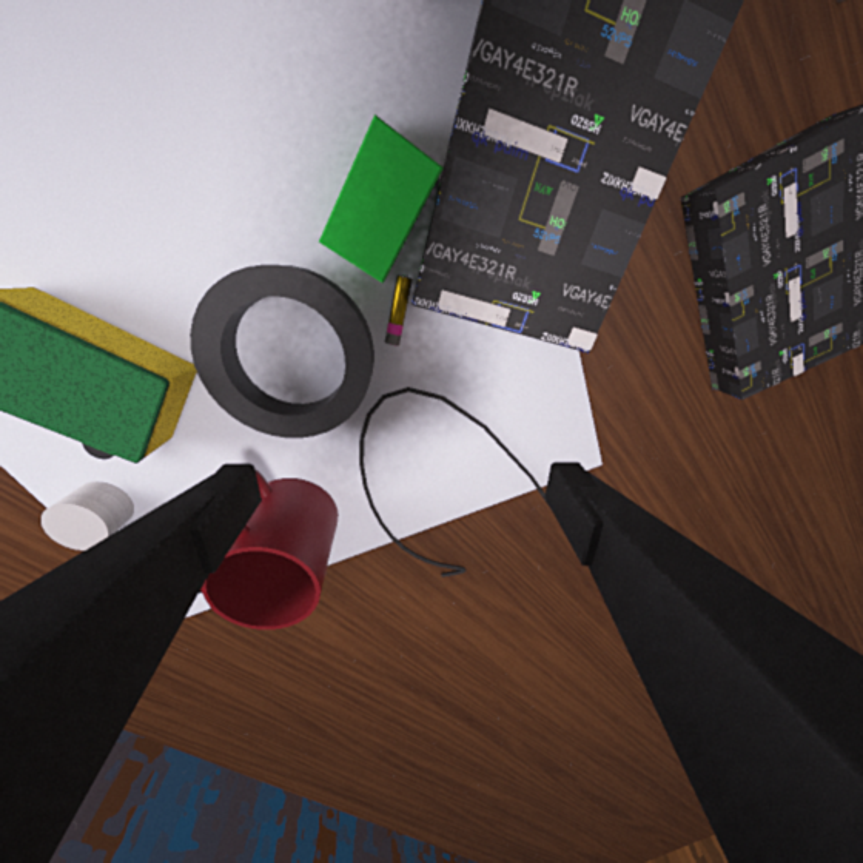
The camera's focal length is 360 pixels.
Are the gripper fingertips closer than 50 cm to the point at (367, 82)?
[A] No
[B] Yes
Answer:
B
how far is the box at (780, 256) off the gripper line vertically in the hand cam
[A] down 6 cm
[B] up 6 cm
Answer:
B
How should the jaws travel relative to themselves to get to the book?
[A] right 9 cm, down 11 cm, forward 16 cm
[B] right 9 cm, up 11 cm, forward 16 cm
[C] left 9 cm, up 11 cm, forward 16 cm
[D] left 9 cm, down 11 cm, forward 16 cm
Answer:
B
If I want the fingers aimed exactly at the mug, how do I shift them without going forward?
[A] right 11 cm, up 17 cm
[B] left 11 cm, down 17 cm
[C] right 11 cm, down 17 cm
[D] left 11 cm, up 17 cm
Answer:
B
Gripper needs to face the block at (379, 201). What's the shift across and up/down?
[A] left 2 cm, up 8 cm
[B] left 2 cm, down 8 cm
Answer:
A
